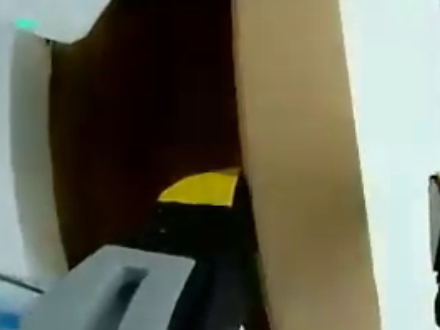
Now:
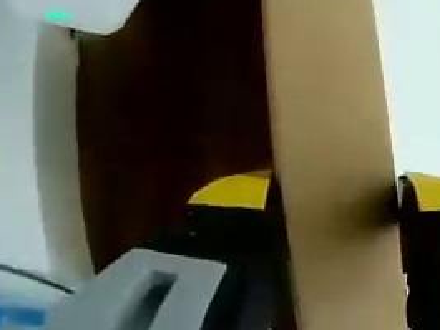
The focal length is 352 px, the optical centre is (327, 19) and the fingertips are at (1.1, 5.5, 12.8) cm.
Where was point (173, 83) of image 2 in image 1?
[144, 90]
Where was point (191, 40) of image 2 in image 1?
[162, 48]
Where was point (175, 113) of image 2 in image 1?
[146, 120]
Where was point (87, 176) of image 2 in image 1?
[61, 181]
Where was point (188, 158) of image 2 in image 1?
[159, 163]
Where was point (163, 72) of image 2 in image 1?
[134, 79]
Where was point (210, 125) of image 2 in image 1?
[180, 131]
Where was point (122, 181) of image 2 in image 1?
[95, 185]
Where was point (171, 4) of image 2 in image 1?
[142, 12]
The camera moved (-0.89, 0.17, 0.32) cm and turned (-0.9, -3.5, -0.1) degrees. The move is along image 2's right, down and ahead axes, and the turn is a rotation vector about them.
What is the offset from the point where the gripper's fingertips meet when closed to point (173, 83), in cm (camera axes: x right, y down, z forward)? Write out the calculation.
Same point in image 1: (144, 90)
Lens distortion: too large to triangulate
Depth by eye ≈ 27.4 cm
Right of the camera ≈ -13.0 cm
Down from the camera ≈ 5.4 cm
Offset = (right, down, depth) − fingertips = (-13.0, 5.4, 27.4) − (1.1, 5.5, 12.8) = (-14.1, -0.1, 14.6) cm
Would closing now pinch that exact spot? no
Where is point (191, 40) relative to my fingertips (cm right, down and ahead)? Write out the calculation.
Same point in image 1: (162, 48)
Lens distortion: too large to triangulate
Depth by eye ≈ 28.8 cm
Right of the camera ≈ -11.7 cm
Down from the camera ≈ 1.8 cm
Offset = (right, down, depth) − fingertips = (-11.7, 1.8, 28.8) − (1.1, 5.5, 12.8) = (-12.8, -3.7, 16.0) cm
Would closing now pinch that exact spot? no
